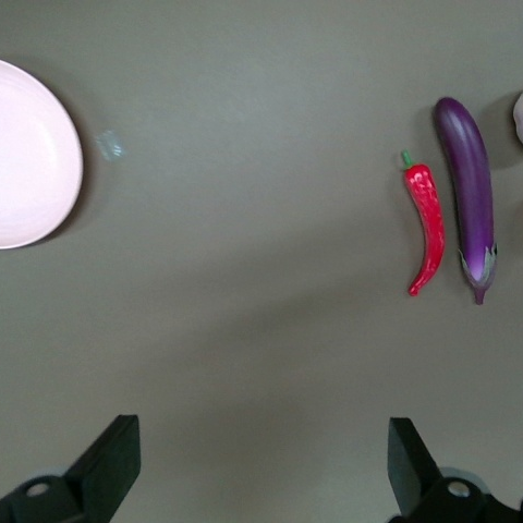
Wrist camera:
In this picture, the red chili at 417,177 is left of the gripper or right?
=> Right.
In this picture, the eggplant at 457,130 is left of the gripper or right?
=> Right.
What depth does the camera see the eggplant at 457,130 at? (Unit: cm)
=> Around 46.0 cm.
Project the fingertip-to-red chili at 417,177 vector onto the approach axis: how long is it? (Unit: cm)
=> Around 32.9 cm.
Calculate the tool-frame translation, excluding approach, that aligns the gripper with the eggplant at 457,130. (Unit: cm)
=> Right by 19.0 cm, then up by 18.4 cm.
